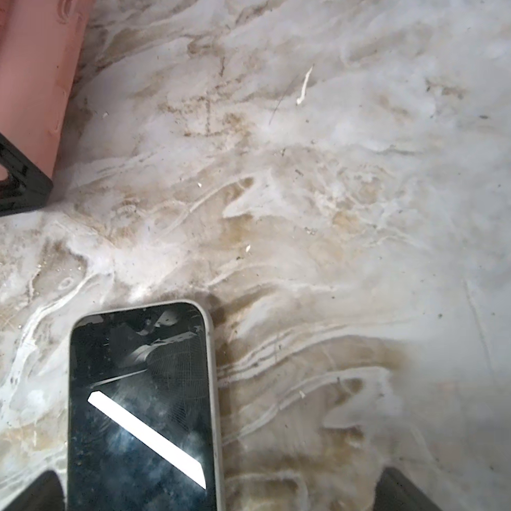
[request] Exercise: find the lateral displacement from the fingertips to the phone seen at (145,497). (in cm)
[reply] Left by 2.9 centimeters
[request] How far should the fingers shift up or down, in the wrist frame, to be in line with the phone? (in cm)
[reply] Down by 4.7 centimeters
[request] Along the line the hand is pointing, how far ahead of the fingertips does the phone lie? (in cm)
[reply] 3.0 centimeters
